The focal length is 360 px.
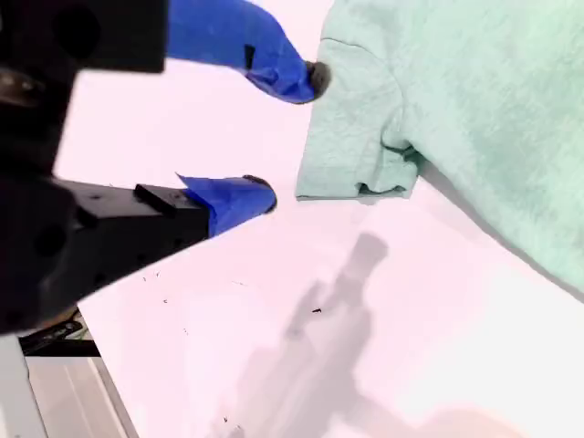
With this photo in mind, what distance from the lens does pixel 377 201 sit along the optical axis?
0.499 ft

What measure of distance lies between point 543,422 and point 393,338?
0.051m

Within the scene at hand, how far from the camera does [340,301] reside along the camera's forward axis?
15.6 cm

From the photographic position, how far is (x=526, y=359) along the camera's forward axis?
0.374ft

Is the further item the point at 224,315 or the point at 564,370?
the point at 224,315

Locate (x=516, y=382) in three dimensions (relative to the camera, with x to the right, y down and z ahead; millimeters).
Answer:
(71, 51, 115)

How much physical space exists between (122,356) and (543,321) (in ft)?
0.832

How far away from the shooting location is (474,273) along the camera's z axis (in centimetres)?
12.7

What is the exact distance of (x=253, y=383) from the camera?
179 mm

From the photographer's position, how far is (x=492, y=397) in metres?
0.118

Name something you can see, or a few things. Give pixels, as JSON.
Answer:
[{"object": "sleeve hem", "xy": [359, 177]}]

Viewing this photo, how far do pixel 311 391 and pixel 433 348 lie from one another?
0.059 metres

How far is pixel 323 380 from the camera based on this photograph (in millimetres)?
156

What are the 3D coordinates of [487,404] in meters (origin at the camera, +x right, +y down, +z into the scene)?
(0.064, 0.060, 0.119)

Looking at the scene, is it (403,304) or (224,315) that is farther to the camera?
(224,315)

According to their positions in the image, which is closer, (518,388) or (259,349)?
(518,388)

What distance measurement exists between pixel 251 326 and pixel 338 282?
0.183 ft

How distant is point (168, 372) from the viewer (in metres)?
0.221
